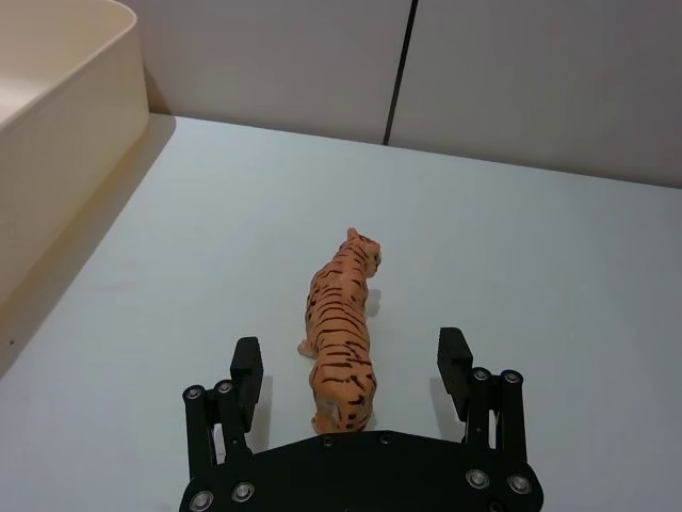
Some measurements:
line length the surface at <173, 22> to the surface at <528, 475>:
35.5 cm
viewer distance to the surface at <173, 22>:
31.1 cm
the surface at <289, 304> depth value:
23.4 cm
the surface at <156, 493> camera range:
15.8 cm
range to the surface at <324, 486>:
10.2 cm
